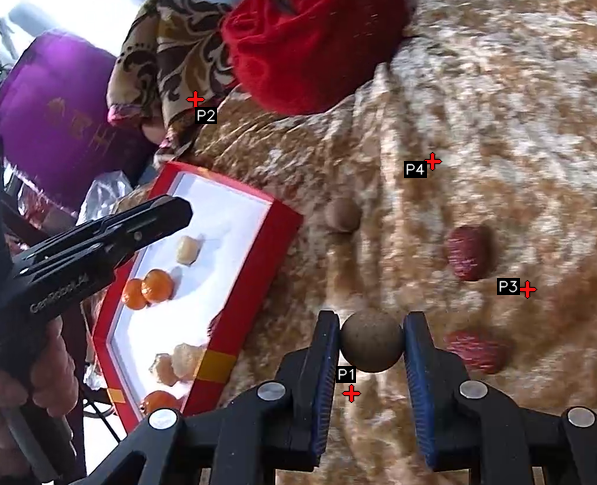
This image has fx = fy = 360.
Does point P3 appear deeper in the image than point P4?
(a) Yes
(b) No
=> b
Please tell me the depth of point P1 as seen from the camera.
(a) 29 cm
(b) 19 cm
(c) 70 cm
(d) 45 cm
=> b
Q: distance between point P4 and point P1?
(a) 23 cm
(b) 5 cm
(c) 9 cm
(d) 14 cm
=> d
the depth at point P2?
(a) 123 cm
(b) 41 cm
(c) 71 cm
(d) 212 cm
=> b
